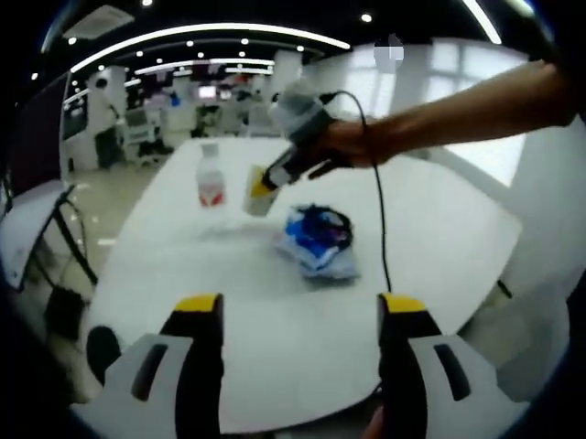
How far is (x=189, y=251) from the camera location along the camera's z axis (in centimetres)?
31.0

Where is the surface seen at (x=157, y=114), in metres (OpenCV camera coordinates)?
(-2.458, -1.757, 2.386)

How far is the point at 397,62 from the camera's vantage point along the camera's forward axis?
2.331m

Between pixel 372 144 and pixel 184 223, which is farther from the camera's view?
pixel 184 223

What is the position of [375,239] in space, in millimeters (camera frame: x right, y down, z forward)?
(177, 54, 422)

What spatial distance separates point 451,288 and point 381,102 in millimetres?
3721

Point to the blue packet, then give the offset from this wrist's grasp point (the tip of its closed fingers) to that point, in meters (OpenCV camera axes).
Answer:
[319,243], offset (0.039, 0.000, 0.225)

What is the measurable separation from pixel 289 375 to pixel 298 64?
6507 mm

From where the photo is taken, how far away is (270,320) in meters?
0.235

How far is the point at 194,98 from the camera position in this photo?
2.410 meters

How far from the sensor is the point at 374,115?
3202 millimetres

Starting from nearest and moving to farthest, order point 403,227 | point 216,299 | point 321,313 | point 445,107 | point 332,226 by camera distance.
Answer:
point 216,299
point 445,107
point 321,313
point 332,226
point 403,227

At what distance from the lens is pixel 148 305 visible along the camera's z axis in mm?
199

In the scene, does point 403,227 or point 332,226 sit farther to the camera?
point 403,227

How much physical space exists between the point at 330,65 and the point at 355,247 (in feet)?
19.195

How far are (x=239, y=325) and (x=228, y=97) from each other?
5.821 meters

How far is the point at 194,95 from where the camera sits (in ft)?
7.807

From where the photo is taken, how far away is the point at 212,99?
2.505 meters

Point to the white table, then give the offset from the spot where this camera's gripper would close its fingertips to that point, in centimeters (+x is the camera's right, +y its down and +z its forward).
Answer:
(440,229), offset (46.4, -0.6, 38.6)
